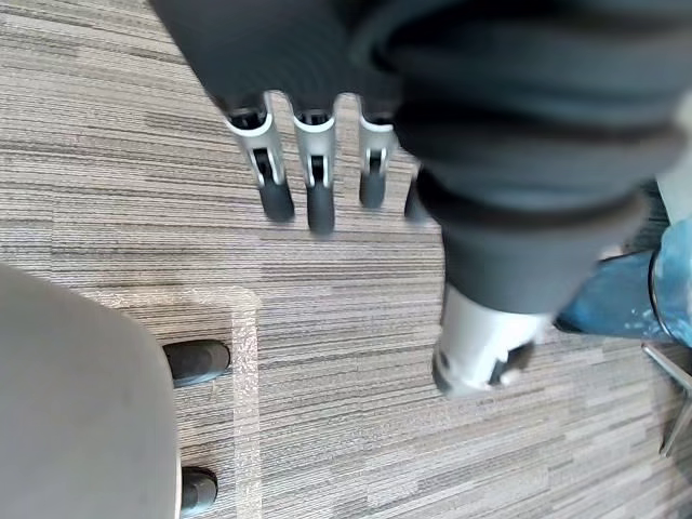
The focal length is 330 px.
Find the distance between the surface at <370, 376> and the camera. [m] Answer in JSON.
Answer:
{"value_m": 0.655}
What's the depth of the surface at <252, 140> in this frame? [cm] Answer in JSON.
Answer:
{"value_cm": 11.9}
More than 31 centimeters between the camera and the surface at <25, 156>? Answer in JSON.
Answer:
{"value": true}
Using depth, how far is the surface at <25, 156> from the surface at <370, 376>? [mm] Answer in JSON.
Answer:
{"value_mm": 667}
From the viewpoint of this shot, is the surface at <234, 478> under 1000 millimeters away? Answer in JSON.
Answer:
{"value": true}
